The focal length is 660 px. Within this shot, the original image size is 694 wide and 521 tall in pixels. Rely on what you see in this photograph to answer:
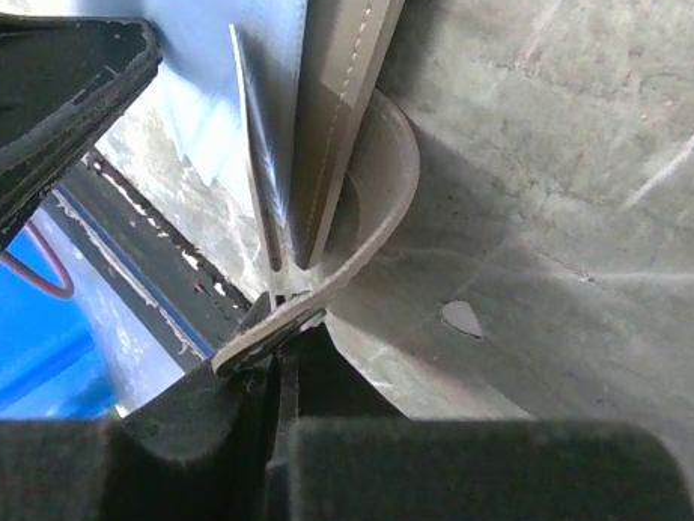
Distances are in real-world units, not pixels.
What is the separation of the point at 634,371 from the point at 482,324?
0.03 metres

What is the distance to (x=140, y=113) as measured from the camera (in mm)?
204

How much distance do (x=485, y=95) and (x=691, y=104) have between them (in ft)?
0.09

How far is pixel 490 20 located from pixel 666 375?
0.190 ft

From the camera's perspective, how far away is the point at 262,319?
0.12m

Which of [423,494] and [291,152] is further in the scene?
[291,152]

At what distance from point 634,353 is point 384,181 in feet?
0.16

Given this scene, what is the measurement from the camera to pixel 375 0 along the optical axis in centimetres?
9.5

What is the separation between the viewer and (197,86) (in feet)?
0.50

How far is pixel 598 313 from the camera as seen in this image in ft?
0.34

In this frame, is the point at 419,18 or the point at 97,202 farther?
the point at 97,202

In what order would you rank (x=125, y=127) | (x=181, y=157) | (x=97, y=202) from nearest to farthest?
(x=181, y=157), (x=125, y=127), (x=97, y=202)

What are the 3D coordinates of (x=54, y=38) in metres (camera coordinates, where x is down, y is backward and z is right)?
(-0.050, -0.140, -0.065)

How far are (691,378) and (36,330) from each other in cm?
54.5

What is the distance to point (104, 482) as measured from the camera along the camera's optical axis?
33 millimetres

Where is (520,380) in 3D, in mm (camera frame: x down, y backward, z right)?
(23, -128, 33)

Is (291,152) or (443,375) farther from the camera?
(443,375)

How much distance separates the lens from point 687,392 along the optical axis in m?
0.10

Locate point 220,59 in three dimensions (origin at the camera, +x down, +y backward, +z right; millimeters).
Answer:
(-43, -137, -27)

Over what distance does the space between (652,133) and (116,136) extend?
0.657 ft

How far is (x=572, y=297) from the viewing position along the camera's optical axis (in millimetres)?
105

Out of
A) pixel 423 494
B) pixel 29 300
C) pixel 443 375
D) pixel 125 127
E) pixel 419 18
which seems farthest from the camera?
pixel 29 300

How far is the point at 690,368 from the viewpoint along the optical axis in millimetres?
95
